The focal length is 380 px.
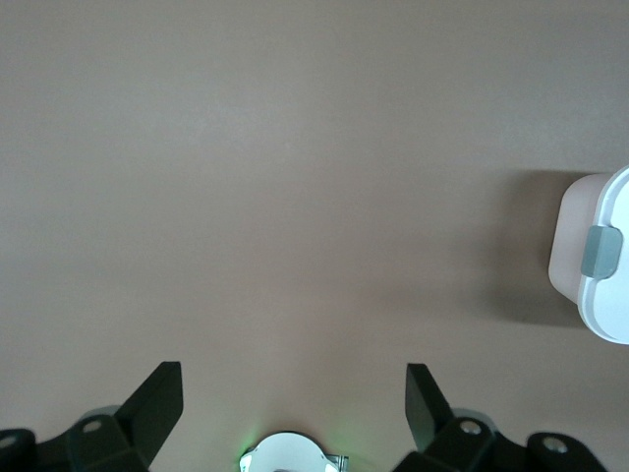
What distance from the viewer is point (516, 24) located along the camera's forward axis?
0.568 metres

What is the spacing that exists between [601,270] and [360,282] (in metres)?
0.337

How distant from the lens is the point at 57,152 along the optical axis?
2.125 feet

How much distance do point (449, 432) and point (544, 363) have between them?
2.228 ft

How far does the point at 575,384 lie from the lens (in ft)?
2.163

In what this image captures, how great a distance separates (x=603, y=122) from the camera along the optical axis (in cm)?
58.4

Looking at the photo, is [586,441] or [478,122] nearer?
[478,122]

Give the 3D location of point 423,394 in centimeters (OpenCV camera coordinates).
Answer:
(3.5, 5.1, 12.4)

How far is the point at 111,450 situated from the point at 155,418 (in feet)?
0.121

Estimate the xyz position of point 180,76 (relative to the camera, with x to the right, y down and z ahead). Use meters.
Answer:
(-0.222, -0.266, 0.613)

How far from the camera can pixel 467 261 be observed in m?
0.635

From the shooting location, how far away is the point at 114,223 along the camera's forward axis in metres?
0.663

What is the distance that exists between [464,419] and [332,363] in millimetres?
598

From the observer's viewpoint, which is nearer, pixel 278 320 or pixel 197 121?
pixel 197 121

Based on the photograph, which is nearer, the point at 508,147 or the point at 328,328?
the point at 508,147

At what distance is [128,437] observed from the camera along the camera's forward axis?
4.39 inches

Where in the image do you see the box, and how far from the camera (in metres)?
[595, 257], 0.467 metres

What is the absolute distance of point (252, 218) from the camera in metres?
0.646
